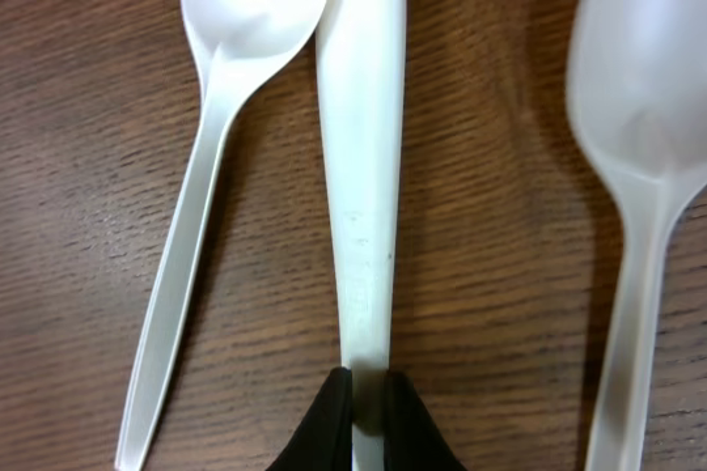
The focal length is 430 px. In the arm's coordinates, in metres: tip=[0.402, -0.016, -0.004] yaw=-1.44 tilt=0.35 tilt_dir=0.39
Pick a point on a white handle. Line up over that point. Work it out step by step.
White handle: at (181, 253)
Where the gripper would land: (370, 373)
Error right in the picture ≈ -0.048 m
Error up in the picture ≈ 0.028 m
Picture right, in the arm's axes = (cos(yaw), sin(yaw)) = (cos(-1.44), sin(-1.44)) = (0.130, -0.991)
Picture up, in the arm's axes = (-sin(yaw), cos(yaw)) = (0.991, 0.130)
Move = error right · picture right + error up · picture up = -0.048 · (0.130, -0.991) + 0.028 · (0.991, 0.130) = (0.022, 0.051) m
New position = tip + move = (0.402, -0.016) + (0.022, 0.051) = (0.424, 0.035) m
Length of the move = √(0.022² + 0.051²) = 0.056 m
Lined up before moving (within 0.02 m)? 0.056 ≥ 0.02, so no
